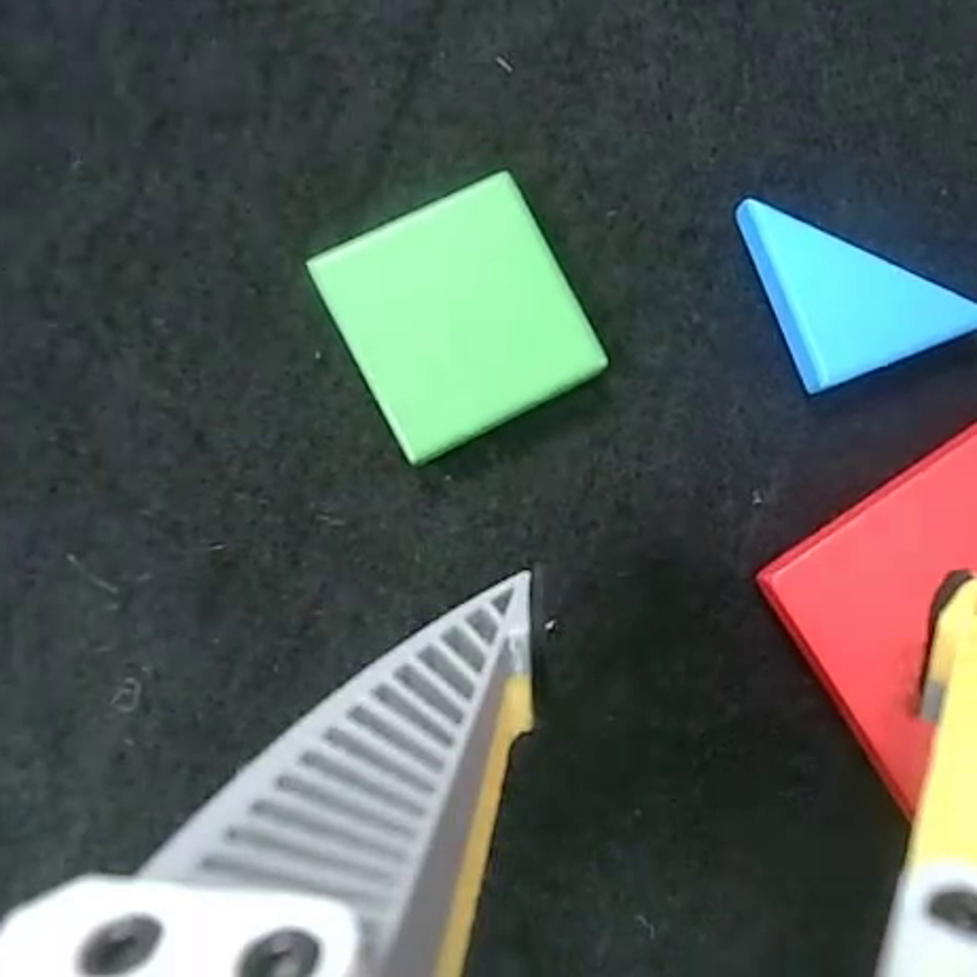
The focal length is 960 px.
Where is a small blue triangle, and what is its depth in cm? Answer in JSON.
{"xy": [855, 314], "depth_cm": 16.0}
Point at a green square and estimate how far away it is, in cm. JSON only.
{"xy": [454, 308], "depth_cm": 15.0}
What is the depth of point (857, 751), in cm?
16.2
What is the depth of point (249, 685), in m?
0.150
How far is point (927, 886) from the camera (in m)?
0.077
